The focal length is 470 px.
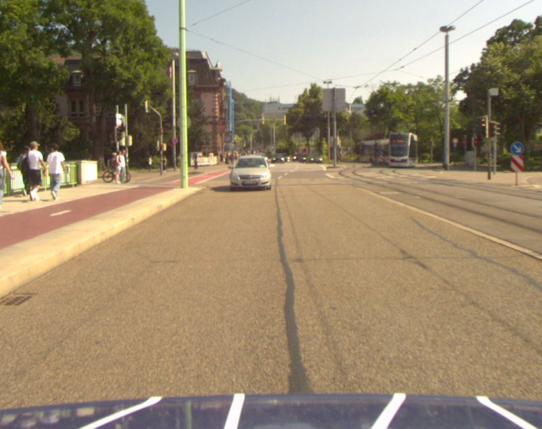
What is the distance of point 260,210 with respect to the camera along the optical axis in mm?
13470

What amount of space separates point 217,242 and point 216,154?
5286 centimetres

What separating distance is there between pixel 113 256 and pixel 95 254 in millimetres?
457

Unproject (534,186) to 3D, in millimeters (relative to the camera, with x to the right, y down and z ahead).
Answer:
(11446, -1332, 21580)

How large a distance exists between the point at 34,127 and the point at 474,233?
44.7 meters

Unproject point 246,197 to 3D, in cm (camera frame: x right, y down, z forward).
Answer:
(-98, -69, 1762)

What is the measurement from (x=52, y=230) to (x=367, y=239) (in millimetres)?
6124

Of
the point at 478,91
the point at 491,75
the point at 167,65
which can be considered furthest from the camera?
the point at 167,65

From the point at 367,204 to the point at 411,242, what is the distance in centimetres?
577

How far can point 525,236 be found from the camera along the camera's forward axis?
356 inches

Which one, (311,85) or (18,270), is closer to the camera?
(18,270)

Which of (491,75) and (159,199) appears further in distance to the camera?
(491,75)

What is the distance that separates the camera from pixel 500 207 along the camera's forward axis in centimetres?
1320

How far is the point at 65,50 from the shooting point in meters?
47.5

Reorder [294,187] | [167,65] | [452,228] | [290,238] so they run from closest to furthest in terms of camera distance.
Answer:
[290,238] < [452,228] < [294,187] < [167,65]

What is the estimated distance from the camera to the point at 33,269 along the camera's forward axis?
633 cm

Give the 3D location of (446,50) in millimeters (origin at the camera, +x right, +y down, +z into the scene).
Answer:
(15566, -14701, 41981)

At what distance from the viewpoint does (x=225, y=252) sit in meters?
8.11

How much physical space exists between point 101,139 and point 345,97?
2530 cm

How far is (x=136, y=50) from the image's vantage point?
135 ft

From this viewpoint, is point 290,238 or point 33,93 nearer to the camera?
point 290,238

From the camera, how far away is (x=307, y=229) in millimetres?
10220

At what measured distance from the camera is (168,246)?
342 inches
